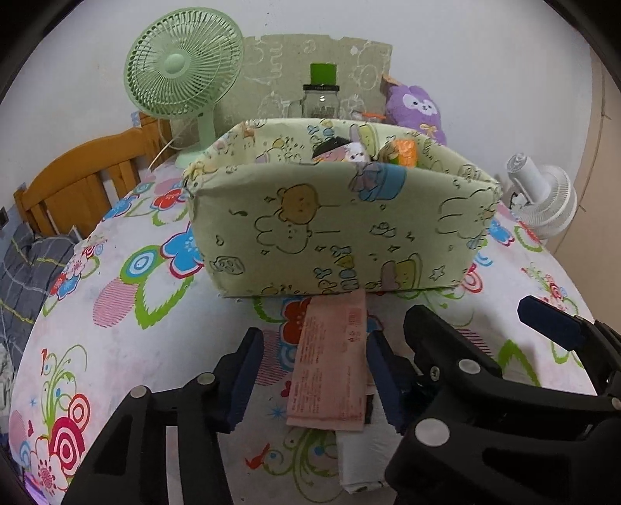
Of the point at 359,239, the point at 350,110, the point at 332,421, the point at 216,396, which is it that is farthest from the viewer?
the point at 350,110

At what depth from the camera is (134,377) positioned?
0.116 meters

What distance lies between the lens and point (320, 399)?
0.349 ft

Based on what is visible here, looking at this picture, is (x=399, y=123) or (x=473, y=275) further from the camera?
(x=399, y=123)

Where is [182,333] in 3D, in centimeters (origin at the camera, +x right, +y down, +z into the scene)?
(-9.1, 4.3, 14.6)

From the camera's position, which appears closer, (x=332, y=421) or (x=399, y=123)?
(x=332, y=421)

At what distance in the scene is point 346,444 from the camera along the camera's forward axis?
89 mm

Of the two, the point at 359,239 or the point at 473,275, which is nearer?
the point at 359,239

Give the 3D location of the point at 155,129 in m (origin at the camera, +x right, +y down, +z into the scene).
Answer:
(-0.387, -0.349, 0.413)

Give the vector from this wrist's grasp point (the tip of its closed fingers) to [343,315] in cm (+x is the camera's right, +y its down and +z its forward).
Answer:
(1.8, -0.8, 1.2)

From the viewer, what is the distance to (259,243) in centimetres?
12.8

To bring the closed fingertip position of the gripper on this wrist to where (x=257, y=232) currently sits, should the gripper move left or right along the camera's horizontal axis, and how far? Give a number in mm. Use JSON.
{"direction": "left", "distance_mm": 29}

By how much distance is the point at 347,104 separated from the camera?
0.479 metres

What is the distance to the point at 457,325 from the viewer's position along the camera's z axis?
15.3 cm

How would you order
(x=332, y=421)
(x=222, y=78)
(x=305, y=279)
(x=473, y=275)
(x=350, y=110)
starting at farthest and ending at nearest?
1. (x=350, y=110)
2. (x=222, y=78)
3. (x=473, y=275)
4. (x=305, y=279)
5. (x=332, y=421)

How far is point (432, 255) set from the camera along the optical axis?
144 millimetres

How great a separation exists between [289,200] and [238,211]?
2.6 centimetres

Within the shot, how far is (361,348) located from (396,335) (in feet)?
0.132

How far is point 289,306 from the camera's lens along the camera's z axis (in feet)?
0.546

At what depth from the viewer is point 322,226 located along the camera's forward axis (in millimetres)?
125

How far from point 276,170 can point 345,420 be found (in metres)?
0.119

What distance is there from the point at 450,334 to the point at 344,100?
594mm

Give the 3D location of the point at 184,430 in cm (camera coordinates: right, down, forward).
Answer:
(-3.6, 4.5, 4.9)

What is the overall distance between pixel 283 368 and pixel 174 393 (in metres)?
0.074

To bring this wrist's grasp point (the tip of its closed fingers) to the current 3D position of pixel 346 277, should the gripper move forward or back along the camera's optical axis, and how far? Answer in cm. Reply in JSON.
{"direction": "forward", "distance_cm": 2.4}

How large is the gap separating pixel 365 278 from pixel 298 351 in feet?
0.213

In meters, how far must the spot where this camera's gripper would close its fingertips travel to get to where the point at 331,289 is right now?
0.041
